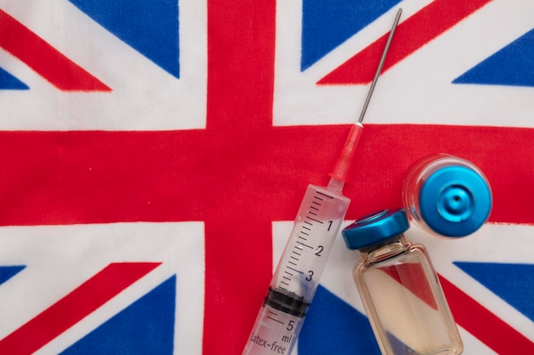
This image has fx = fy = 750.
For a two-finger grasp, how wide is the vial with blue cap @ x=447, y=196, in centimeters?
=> 2.5 centimeters.
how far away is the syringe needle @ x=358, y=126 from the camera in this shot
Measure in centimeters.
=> 22.6 centimeters.
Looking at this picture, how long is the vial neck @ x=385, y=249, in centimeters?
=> 1.4 centimeters.
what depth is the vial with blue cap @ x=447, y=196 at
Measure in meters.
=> 0.206 meters.
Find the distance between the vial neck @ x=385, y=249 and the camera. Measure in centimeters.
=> 21.9 centimeters.
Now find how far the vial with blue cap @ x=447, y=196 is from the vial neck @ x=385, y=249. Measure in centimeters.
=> 2.5 centimeters.
